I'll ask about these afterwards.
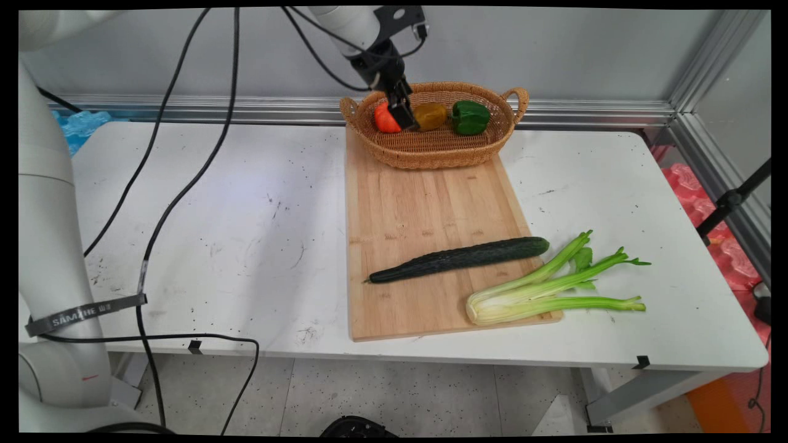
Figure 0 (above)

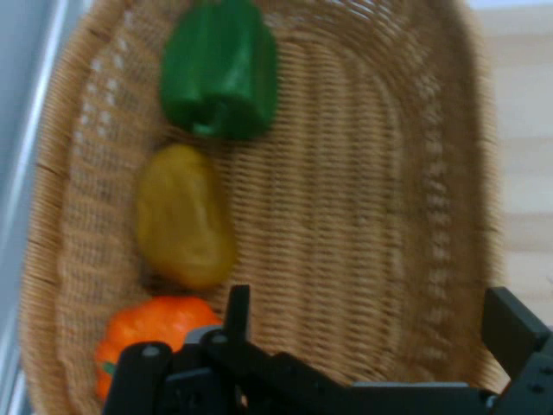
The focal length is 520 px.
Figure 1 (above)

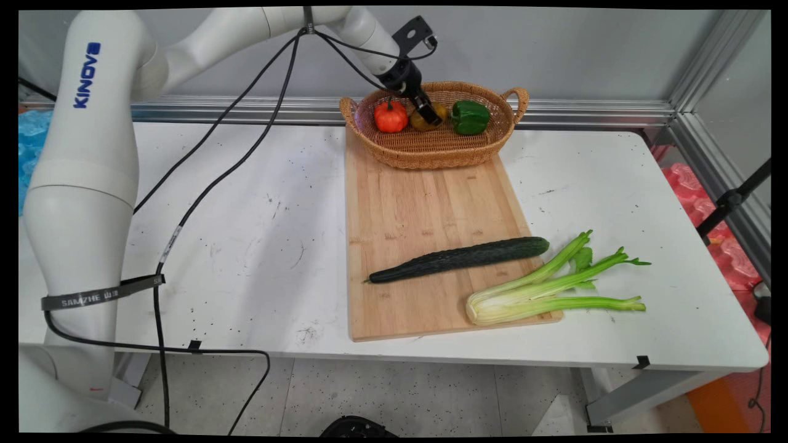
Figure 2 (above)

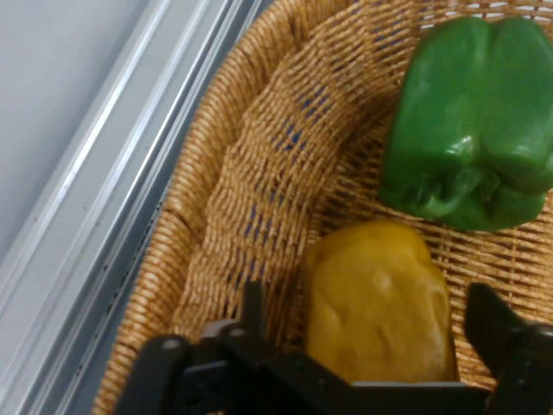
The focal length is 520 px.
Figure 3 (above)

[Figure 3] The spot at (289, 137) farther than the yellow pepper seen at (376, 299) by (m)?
0.062 m
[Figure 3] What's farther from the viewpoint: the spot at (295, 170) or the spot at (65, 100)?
the spot at (65, 100)
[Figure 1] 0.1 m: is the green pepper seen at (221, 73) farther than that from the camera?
yep
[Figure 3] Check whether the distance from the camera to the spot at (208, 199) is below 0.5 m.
yep
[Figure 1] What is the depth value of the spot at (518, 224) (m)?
0.323 m
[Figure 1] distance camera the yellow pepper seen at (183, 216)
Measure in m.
0.315 m
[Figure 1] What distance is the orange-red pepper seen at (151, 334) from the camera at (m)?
0.309 m
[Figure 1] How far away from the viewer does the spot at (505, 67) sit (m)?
0.347 m
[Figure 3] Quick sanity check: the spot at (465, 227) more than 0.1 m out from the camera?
yep
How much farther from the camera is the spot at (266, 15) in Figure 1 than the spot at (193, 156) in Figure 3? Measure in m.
0.182 m
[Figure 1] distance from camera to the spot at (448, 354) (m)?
0.289 m
